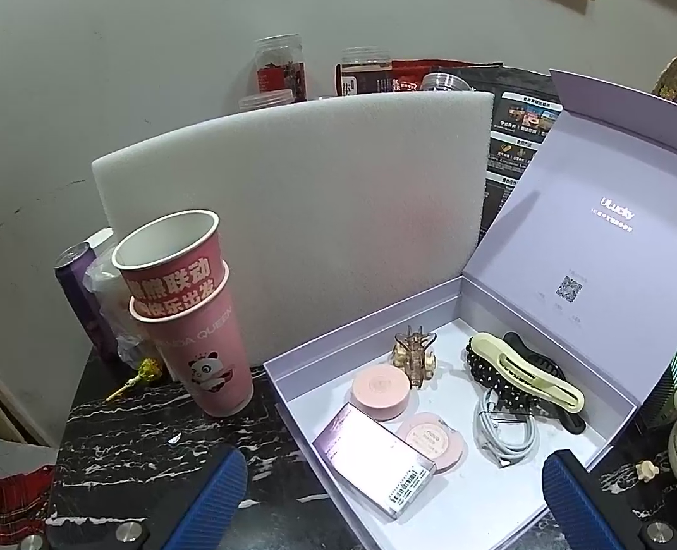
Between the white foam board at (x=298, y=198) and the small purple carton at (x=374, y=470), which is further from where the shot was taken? The white foam board.
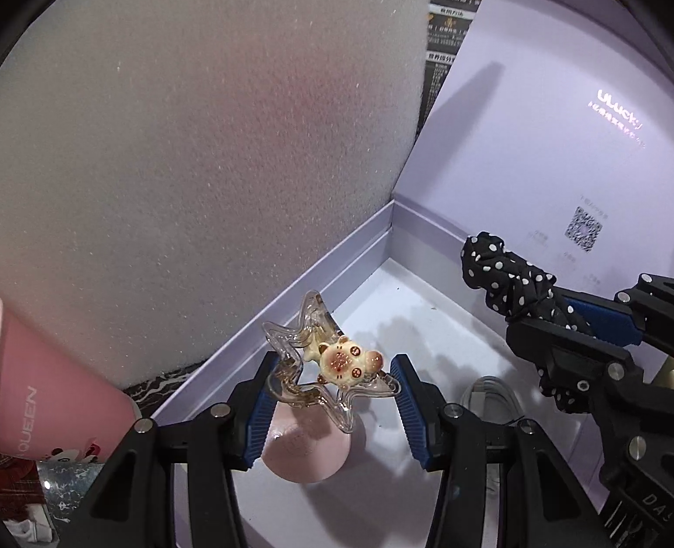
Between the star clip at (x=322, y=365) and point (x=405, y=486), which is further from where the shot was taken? Point (x=405, y=486).
